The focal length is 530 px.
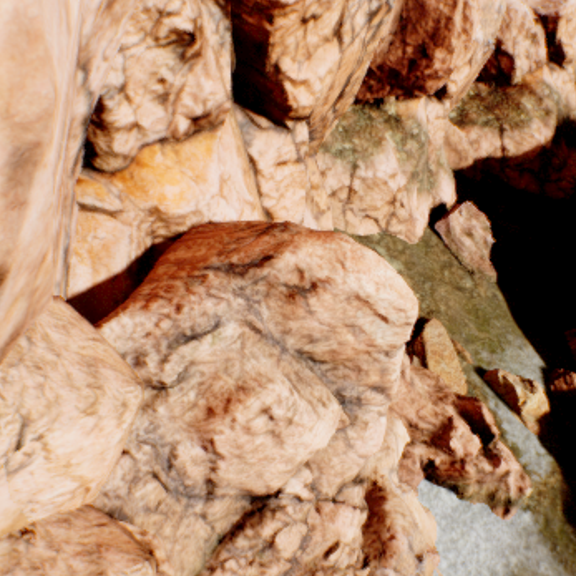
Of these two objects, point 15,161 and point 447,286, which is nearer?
point 15,161

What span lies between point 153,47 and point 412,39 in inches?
431

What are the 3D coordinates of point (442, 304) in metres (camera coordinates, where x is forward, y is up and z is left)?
(19.15, -0.63, -5.80)

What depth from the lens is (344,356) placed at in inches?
361

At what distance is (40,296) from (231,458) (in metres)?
4.99

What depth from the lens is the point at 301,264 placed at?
8430 millimetres

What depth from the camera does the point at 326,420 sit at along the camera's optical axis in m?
8.56

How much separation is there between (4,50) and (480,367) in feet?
57.5

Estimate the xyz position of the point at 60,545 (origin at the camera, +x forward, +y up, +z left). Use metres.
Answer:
(4.21, -1.94, 1.68)

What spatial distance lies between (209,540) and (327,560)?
2317 mm

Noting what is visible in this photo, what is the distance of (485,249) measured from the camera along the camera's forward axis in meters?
22.0

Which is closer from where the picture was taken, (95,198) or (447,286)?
(95,198)

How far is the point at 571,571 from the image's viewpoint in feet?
43.1

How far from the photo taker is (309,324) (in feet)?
28.2

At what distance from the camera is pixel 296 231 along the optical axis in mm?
9149

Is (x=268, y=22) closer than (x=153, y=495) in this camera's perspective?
No

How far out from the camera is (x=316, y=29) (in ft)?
34.7

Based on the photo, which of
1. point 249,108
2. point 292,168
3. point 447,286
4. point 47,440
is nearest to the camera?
point 47,440

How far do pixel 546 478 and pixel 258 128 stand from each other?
42.9 feet

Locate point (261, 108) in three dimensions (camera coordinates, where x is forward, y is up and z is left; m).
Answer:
(11.70, 3.84, 0.49)

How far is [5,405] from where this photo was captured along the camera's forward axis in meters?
3.66

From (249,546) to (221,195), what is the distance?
630cm

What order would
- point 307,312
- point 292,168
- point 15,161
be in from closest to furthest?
point 15,161 < point 307,312 < point 292,168
